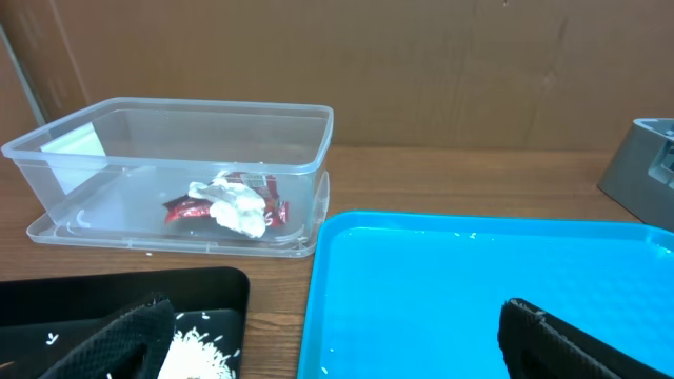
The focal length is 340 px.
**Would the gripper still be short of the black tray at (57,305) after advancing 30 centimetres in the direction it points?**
No.

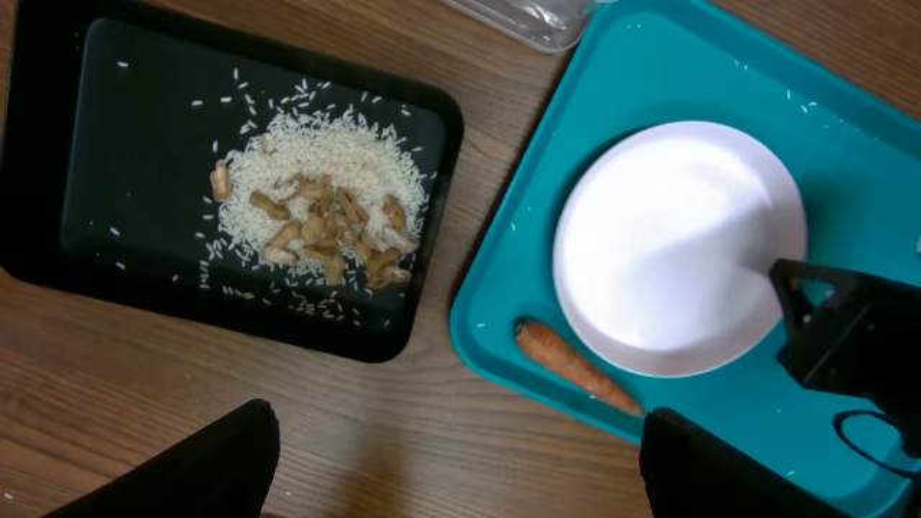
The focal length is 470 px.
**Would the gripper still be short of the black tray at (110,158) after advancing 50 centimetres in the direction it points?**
No.

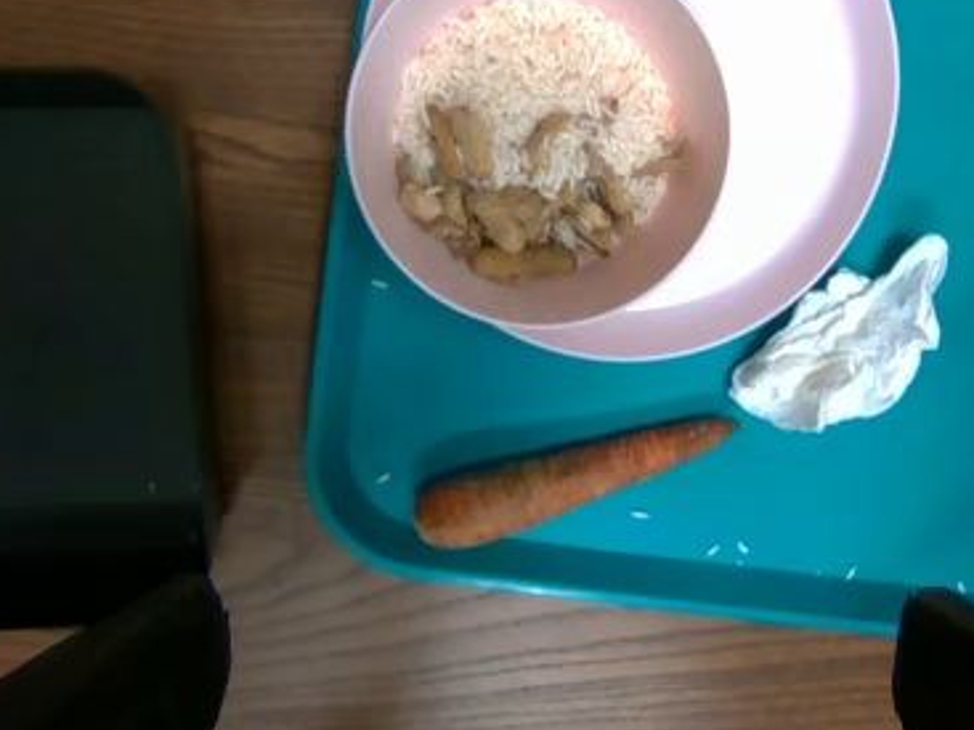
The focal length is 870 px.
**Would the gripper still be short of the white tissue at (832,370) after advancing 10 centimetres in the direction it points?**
Yes.

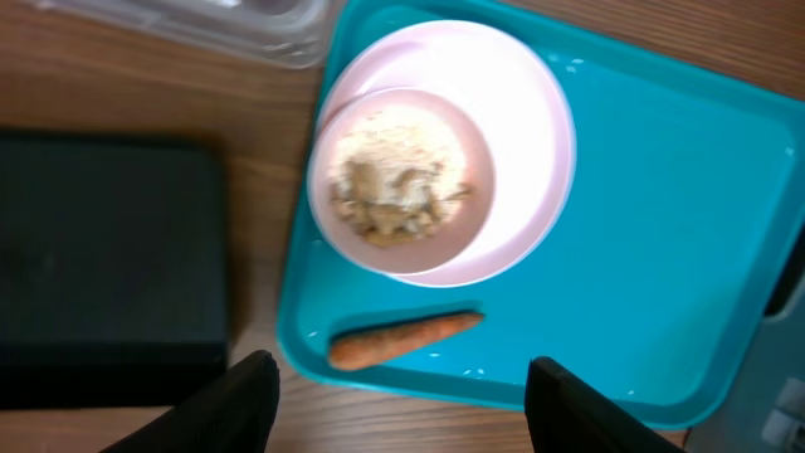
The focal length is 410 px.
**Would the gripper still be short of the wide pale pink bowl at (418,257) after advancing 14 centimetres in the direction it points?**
Yes.

